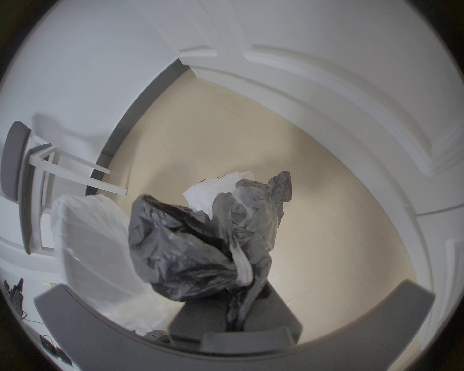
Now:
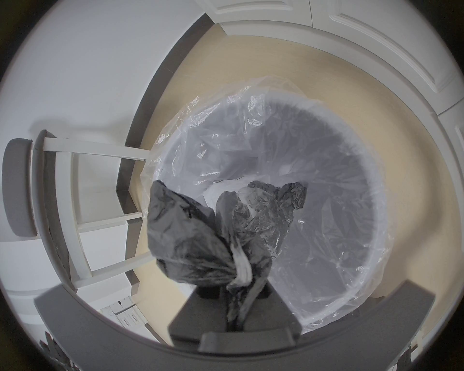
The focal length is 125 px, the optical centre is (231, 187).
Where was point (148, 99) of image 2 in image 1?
[124, 123]
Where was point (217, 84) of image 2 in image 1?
[161, 132]
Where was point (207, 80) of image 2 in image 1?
[159, 125]
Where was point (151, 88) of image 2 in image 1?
[129, 115]
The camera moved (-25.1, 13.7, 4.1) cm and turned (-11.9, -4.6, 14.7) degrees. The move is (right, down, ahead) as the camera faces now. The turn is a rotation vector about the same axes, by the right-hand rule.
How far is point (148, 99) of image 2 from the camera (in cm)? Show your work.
Match in image 1: (124, 123)
Lens distortion: too large to triangulate
Depth by eye ≈ 48.8 cm
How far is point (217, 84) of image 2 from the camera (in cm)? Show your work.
Match in image 1: (161, 132)
Lens distortion: too large to triangulate
Depth by eye ≈ 36.7 cm
